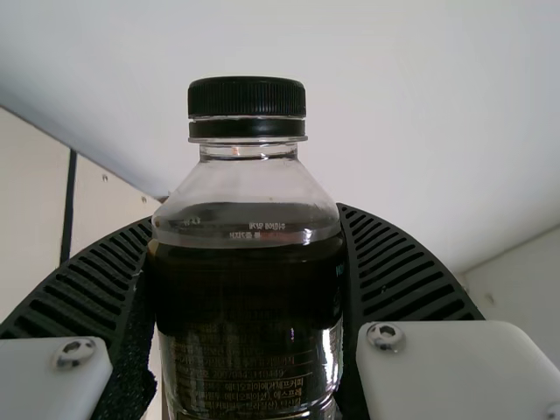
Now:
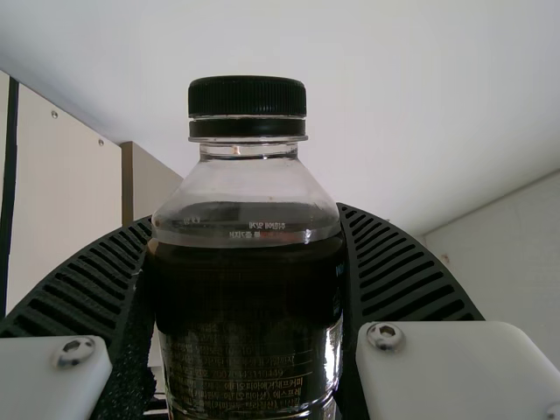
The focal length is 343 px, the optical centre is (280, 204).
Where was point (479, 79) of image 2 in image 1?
[507, 127]
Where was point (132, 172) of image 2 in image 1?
hidden
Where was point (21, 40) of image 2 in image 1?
[82, 116]
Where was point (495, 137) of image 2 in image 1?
[530, 180]
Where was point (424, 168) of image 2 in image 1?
[457, 212]
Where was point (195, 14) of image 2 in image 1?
hidden
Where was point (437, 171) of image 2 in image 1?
[471, 215]
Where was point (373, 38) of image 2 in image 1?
[398, 96]
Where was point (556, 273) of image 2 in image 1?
out of view
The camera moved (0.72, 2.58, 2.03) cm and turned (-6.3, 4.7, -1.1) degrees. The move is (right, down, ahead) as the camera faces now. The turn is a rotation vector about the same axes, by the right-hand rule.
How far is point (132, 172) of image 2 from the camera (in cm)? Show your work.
In image 1: hidden, so can't triangulate
Depth by eye ~ 74.7 cm
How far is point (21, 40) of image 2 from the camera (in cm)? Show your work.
In image 1: (82, 116)
Lens distortion: small
With the camera's turn undone = (82, 116) rotated by (6.3, -4.7, 1.1) degrees = (36, 64)
Parallax in y = 64 - 40 = 24 px
Pixels from centre = 64 - 204 = -140 px
Depth = (focal length * move down - pixels from centre * move ahead) / parallax = (343 * 2.58 - (-140) * 2.03) / 24 = (884.94 - (-284.2)) / 24 = 1169.14 / 24 = 48.7 cm
